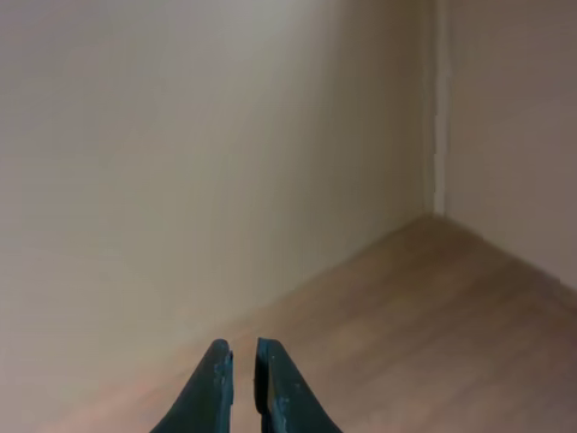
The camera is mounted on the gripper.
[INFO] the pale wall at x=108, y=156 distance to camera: 53.2cm
